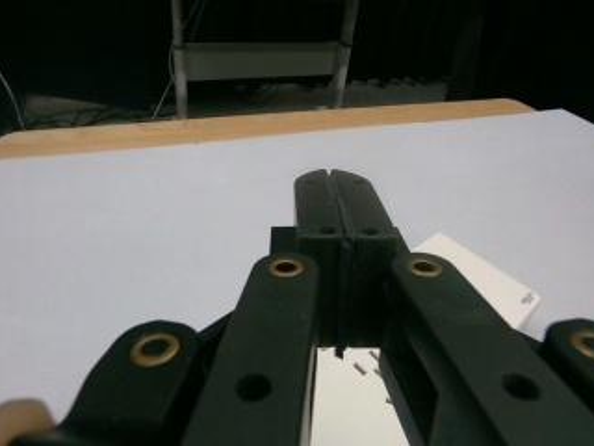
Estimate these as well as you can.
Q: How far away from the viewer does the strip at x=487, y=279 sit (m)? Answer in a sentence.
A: In camera coordinates, the strip at x=487, y=279 has a depth of 0.28 m.
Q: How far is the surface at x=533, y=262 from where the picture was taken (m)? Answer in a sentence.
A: From the viewpoint of this photo, the surface at x=533, y=262 is 0.34 m away.
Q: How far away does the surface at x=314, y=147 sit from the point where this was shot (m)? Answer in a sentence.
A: The image puts the surface at x=314, y=147 at a depth of 0.48 m.
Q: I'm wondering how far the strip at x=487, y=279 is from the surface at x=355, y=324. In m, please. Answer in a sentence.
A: Measured point to point, the surface at x=355, y=324 and the strip at x=487, y=279 are 0.23 m apart.
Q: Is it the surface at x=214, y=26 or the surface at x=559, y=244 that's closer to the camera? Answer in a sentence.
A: Measured from the camera, the closer of the surface at x=214, y=26 and the surface at x=559, y=244 is the surface at x=559, y=244.
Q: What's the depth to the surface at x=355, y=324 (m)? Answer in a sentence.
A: In camera coordinates, the surface at x=355, y=324 has a depth of 0.09 m.
